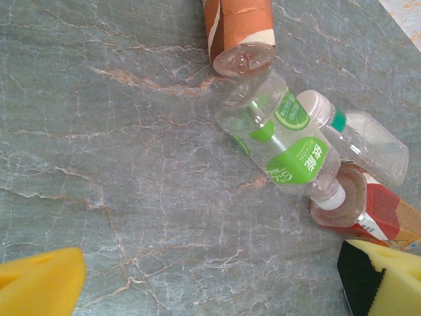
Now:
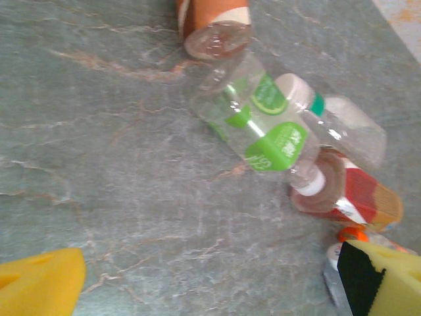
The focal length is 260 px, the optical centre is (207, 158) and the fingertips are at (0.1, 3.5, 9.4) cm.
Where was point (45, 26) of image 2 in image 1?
[89, 47]
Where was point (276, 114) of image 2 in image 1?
[298, 129]
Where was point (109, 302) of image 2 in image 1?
[134, 305]
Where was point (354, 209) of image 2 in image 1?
[375, 225]
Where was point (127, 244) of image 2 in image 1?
[153, 250]
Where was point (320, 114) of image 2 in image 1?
[341, 129]
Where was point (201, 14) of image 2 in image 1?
[229, 36]
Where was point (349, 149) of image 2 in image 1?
[370, 165]
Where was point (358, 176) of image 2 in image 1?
[379, 191]
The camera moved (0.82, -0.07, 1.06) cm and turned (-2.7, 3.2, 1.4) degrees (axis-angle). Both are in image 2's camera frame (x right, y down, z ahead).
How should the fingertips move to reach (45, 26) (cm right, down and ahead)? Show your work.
Same point in image 1: (89, 47)
Lens distortion: small
Corrected for the turn = (89, 47) rotated by (2.7, -3.2, -1.4) degrees = (65, 32)
Disparity in x = 65 − 45 = 20 px
Pixels from centre = 65 − 207 = -142 px
Depth = (focal length × move right − pixels from centre × move ahead) / disparity = (260 × 0.82 − (-142) × 1.06) / 20 = (213.2 − (-150.52)) / 20 = 363.72 / 20 = 18.2 cm
Right of the camera ≈ -11.5 cm
Down from the camera ≈ -9.4 cm
Offset = (right, down, depth) − fingertips = (-11.5, -9.4, 18.2) − (0.1, 3.5, 9.4) = (-11.6, -12.9, 8.8) cm
Between the fingers? no
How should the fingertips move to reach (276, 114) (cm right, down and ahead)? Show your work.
Same point in image 1: (298, 129)
Lens distortion: small
Corrected for the turn = (298, 129) rotated by (2.7, -3.2, -1.4) degrees = (282, 115)
Disparity in x = 282 − 276 = 6 px, too small to triangulate
Estimated depth ≈ 21.3 cm
Right of the camera = (x − centre x) × depth / focal length = (276 − 207) × 21.3 / 260 = 5.7 cm
Down from the camera = (y − centre y) × depth / focal length = (114 − 158) × 21.3 / 260 = -3.6 cm
Offset = (right, down, depth) − fingertips = (5.7, -3.6, 21.3) − (0.1, 3.5, 9.4) = (5.6, -7.1, 11.9) cm
Between the fingers? no
